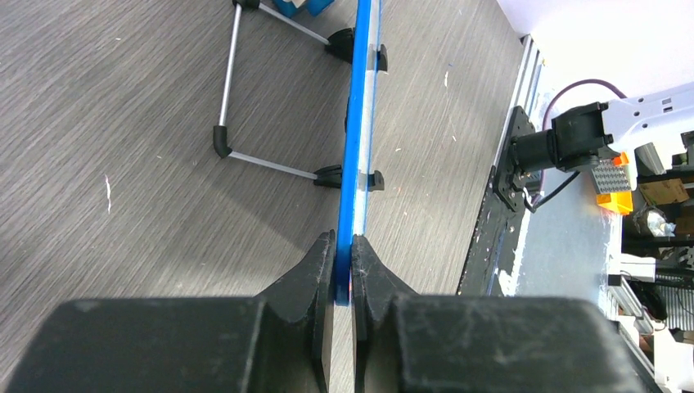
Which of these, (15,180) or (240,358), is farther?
(15,180)

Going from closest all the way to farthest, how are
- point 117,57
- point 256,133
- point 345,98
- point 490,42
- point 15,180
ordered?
point 15,180 → point 117,57 → point 256,133 → point 345,98 → point 490,42

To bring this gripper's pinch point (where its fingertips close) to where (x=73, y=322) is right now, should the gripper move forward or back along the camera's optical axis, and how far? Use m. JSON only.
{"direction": "back", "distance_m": 0.115}

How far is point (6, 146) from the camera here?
207 mm

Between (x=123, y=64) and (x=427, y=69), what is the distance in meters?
0.371

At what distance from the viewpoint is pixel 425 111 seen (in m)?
0.473

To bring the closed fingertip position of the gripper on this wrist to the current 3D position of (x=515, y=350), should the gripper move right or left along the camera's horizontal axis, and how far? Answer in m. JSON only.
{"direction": "right", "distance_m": 0.018}

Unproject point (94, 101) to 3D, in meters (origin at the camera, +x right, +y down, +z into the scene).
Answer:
(-0.171, -0.066, 0.238)

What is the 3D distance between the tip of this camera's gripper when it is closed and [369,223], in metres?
0.232

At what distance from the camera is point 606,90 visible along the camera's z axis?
766mm

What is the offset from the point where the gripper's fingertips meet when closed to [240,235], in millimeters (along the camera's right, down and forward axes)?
(-85, 12, 139)

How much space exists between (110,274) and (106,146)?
0.284ft

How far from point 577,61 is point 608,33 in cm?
7.5

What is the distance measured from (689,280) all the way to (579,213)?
11.379 feet

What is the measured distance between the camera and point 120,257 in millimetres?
235

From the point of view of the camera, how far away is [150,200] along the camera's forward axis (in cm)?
25.1

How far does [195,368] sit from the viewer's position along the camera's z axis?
31 mm

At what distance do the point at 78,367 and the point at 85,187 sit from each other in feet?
0.807

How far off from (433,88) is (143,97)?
0.366 metres

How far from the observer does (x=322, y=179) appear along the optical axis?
1.127ft

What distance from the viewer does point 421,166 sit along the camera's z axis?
449 millimetres

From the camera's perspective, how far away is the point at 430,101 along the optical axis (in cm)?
48.2

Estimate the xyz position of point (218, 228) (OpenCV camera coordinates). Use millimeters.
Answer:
(-101, 23, 278)

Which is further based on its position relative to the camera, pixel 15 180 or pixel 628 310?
pixel 628 310

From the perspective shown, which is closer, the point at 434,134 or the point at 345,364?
the point at 345,364

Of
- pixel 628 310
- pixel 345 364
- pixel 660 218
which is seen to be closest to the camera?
pixel 345 364

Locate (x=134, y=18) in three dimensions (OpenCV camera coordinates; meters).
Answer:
(-0.158, -0.134, 0.260)
